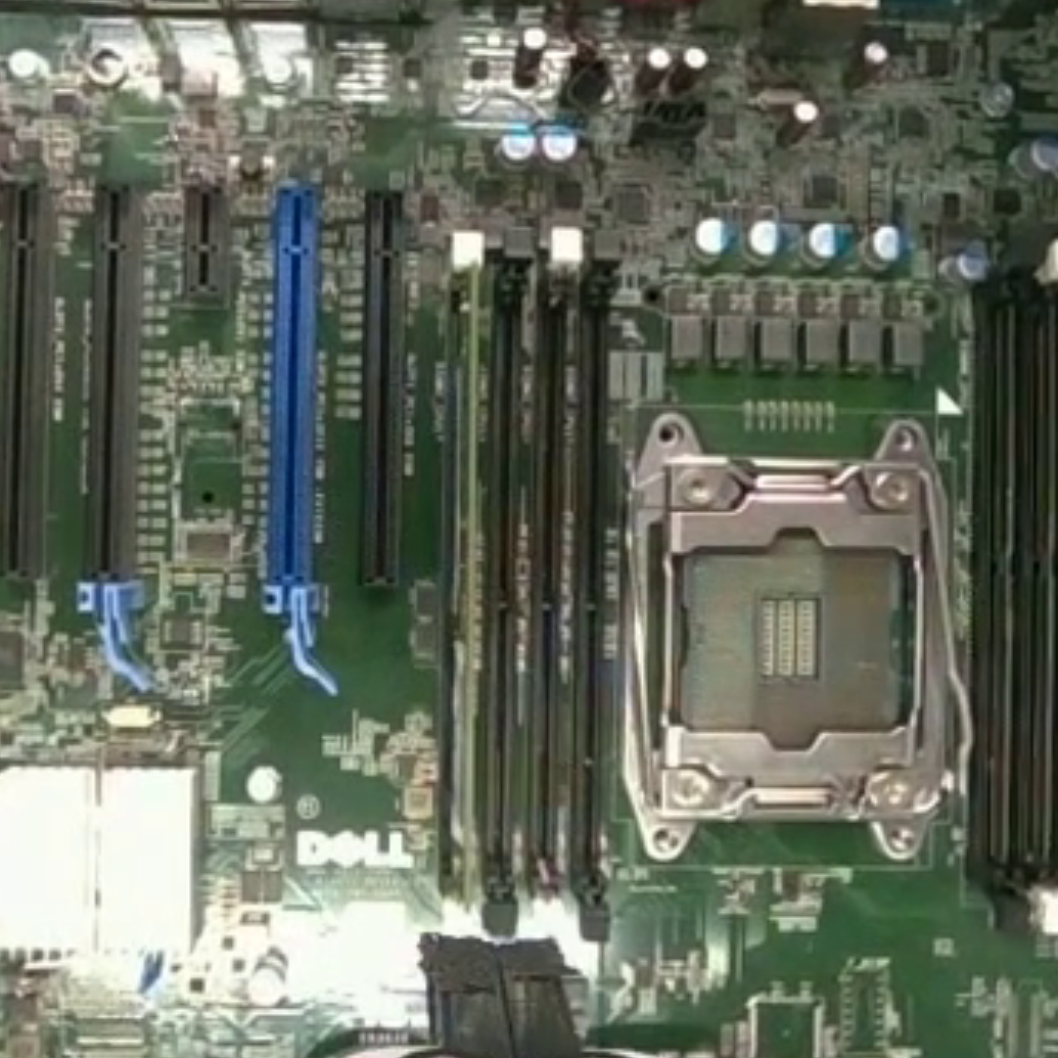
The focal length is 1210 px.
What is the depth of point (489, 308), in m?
0.281
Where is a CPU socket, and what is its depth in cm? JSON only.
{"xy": [789, 642], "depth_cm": 28.2}
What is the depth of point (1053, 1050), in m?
0.286
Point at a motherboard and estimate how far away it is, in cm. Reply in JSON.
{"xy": [483, 473], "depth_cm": 28.2}
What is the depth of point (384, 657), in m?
0.281
